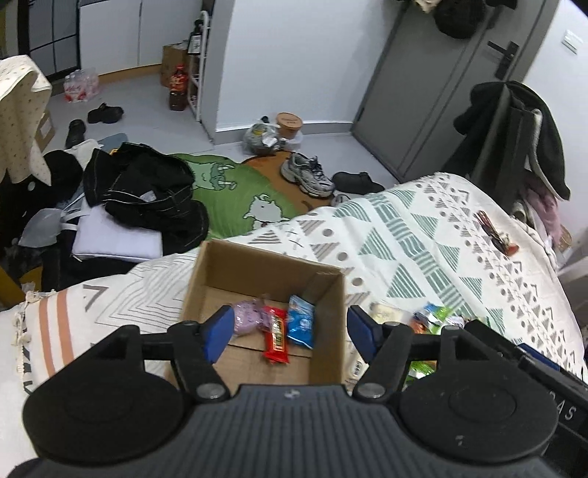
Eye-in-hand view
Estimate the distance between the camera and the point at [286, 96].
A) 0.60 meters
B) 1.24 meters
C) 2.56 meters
B) 1.24 meters
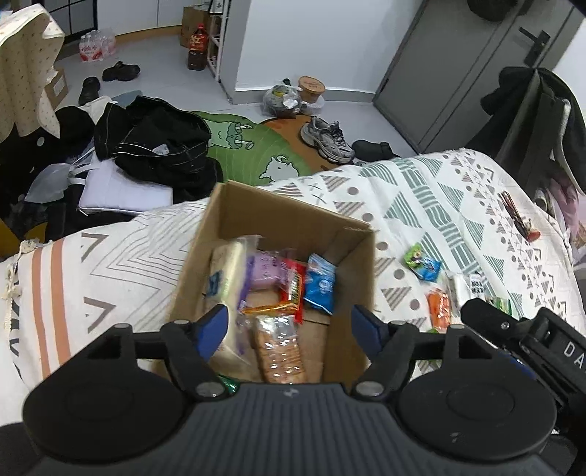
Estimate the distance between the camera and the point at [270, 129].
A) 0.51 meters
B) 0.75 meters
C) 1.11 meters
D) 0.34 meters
C) 1.11 meters
